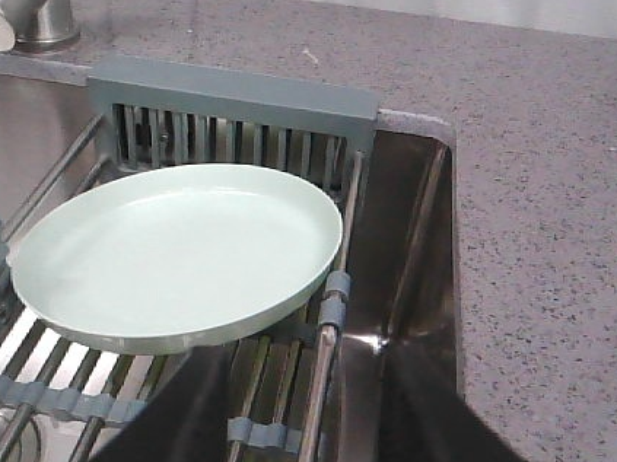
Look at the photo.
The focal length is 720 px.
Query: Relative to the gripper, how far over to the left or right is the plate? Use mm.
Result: 77 to the left
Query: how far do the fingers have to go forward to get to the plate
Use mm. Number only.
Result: 287
